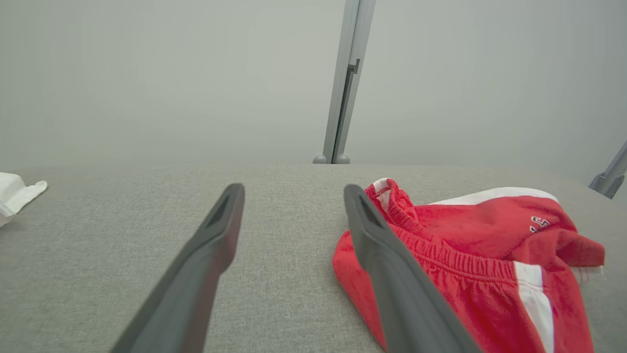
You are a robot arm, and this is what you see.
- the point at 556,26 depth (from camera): 660 mm
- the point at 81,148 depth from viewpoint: 637 mm
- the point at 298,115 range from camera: 684 mm
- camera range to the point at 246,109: 652 mm
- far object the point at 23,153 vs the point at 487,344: the point at 23,153
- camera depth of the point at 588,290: 255 mm
